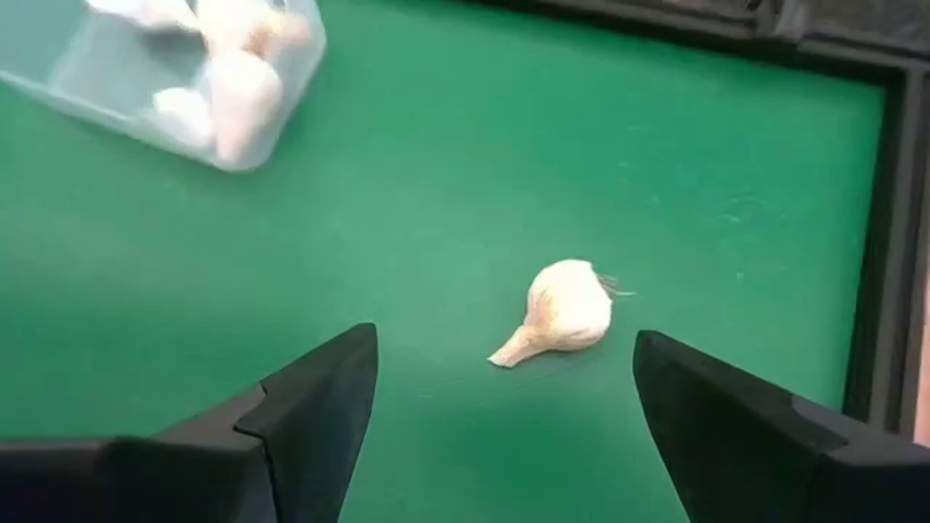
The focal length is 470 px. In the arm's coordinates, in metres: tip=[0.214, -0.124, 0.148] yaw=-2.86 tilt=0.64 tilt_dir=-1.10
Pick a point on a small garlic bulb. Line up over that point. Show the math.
Small garlic bulb: at (567, 321)
Where the gripper would land: (524, 375)
Gap right in the image ≈ 0.022 m
Gap up in the image ≈ 0.024 m
Image right, in the arm's axes = (cos(yaw), sin(yaw)) = (cos(-2.86), sin(-2.86)) = (-0.961, -0.278)
Image up, in the arm's axes = (-sin(yaw), cos(yaw)) = (0.278, -0.961)
Move = gap right × image right + gap up × image up = 0.022 × (-0.961, -0.278) + 0.024 × (0.278, -0.961) = (-0.014, -0.029) m
New position = tip + move = (0.214, -0.124) + (-0.014, -0.029) = (0.200, -0.153) m
Length of the move = √((-0.014)² + (-0.029)²) = 0.032 m
Already lined up (within 0.02 m)? 0.032 ≥ 0.02, so no
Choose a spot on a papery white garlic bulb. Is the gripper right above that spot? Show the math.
Papery white garlic bulb: at (243, 80)
Where the gripper would land: (524, 375)
Gap right in the image ≈ -0.158 m
Gap up in the image ≈ 0.166 m
Image right, in the arm's axes = (cos(yaw), sin(yaw)) = (cos(-2.86), sin(-2.86)) = (-0.961, -0.278)
Image up, in the arm's axes = (-sin(yaw), cos(yaw)) = (0.278, -0.961)
Move = gap right × image right + gap up × image up = -0.158 × (-0.961, -0.278) + 0.166 × (0.278, -0.961) = (0.198, -0.116) m
New position = tip + move = (0.214, -0.124) + (0.198, -0.116) = (0.412, -0.240) m
Length of the move = √(0.198² + (-0.116)²) = 0.229 m
Lined up (within 0.02 m)? 0.229 ≥ 0.02, so no
